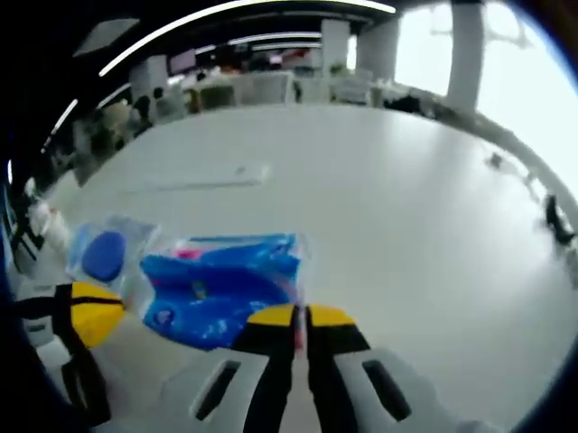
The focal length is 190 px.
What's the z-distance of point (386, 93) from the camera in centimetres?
207.1 centimetres.
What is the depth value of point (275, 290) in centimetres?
12.7 centimetres.
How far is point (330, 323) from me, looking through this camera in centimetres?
8.3 centimetres.
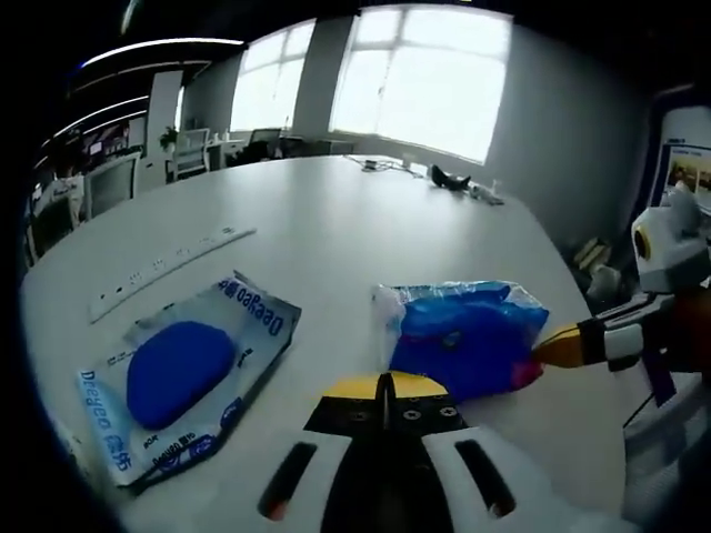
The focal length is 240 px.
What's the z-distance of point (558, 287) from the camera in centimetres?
35.8 centimetres.
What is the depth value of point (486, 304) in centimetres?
14.4 centimetres.
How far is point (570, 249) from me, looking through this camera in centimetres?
162.9 centimetres.
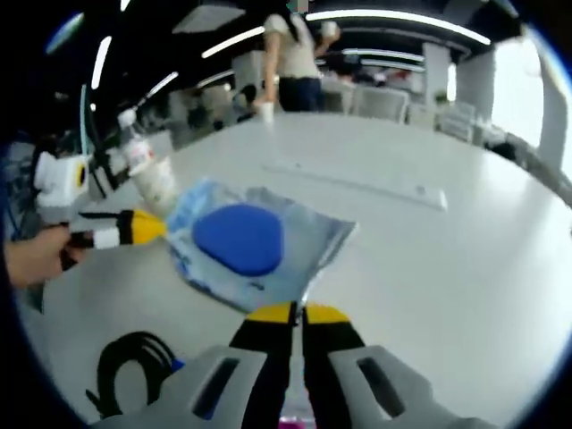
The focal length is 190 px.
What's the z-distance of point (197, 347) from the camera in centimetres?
10.2 centimetres.
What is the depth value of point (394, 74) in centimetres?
340.2 centimetres.
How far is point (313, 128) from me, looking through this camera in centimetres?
53.9 centimetres.
